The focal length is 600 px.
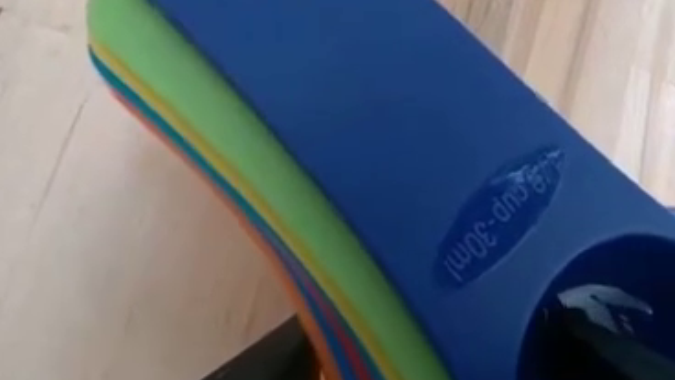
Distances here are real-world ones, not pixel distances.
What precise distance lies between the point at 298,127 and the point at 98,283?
8.1cm

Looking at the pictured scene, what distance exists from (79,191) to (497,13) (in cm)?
12.2

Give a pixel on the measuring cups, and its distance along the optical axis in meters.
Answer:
(408,228), 0.074 meters

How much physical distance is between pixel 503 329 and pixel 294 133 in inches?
1.42

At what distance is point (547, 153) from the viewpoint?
0.080 meters

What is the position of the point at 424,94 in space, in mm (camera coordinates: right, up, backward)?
(12, 12, -79)

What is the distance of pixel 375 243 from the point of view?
0.074m

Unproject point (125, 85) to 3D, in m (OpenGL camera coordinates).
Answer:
(-0.028, 0.014, -0.083)

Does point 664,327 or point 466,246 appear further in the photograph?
point 664,327

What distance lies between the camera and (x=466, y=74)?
8.0 cm

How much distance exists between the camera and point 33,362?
0.129 m

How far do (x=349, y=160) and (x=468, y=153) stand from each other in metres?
0.016

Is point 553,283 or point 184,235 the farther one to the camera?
point 184,235

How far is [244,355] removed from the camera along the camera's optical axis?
0.084m

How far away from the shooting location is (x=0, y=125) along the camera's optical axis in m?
0.134

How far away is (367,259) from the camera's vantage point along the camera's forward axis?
2.96 inches

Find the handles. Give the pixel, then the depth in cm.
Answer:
(281, 24), 7.9 cm

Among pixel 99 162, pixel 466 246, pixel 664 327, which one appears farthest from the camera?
pixel 99 162

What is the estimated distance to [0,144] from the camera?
13.4cm
